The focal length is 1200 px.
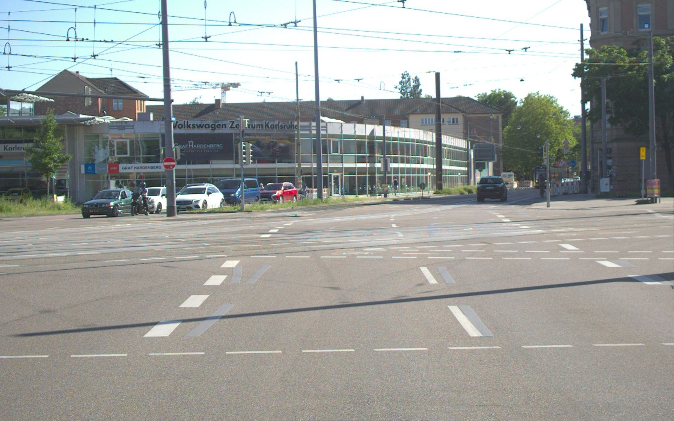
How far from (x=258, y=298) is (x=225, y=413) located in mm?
8198

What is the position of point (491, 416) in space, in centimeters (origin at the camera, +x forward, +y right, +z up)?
(806, 105, -140)

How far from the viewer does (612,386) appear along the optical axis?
9.41 meters

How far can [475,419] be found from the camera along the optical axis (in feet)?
26.2

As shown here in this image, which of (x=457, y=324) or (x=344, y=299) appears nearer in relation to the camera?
(x=457, y=324)

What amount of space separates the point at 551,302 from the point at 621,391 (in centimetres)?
663

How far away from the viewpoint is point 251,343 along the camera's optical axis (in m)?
11.8

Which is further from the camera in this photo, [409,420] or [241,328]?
[241,328]

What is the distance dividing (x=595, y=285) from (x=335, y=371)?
9212 mm

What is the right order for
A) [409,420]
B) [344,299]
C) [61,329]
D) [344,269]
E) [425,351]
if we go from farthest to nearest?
[344,269], [344,299], [61,329], [425,351], [409,420]

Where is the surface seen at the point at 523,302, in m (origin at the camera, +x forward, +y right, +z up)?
(15.78, 2.48, -1.25)

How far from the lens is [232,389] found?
9217 millimetres

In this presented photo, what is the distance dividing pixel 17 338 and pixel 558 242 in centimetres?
1690

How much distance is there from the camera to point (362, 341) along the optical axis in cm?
1191

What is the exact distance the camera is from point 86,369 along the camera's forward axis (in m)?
10.3

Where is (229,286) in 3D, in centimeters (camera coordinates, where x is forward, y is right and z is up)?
(1789, -156, -119)

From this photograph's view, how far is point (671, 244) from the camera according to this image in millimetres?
26786

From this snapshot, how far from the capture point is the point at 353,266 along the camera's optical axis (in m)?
21.3

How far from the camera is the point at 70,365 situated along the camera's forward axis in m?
10.5

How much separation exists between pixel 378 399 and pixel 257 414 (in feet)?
3.25

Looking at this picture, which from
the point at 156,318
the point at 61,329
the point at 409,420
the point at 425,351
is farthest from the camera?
the point at 156,318

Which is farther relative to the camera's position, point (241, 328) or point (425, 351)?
point (241, 328)

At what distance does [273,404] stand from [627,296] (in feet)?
29.9
